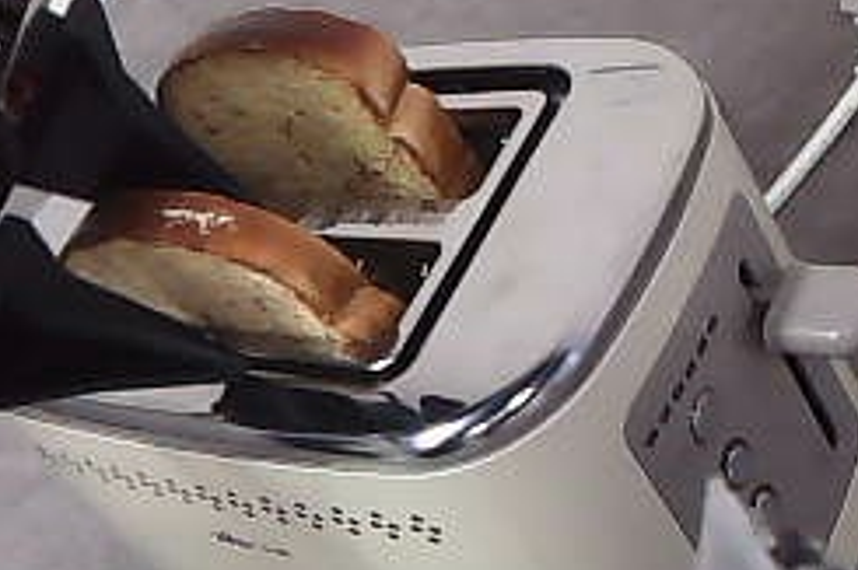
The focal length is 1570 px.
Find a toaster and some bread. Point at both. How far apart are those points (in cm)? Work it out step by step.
Toaster: pixel (450, 533), depth ≈ 41.0 cm
Bread: pixel (201, 257), depth ≈ 42.0 cm
Gap across the image ≈ 9.7 cm
Depth gap = 42.0 − 41.0 = 1.0 cm
Straight-line distance = √(gap across the image² + depth gap²) = √(9.7² + 1.0²) = 9.8 cm
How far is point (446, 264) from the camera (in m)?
0.43
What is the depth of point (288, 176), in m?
0.51
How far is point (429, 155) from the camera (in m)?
0.46
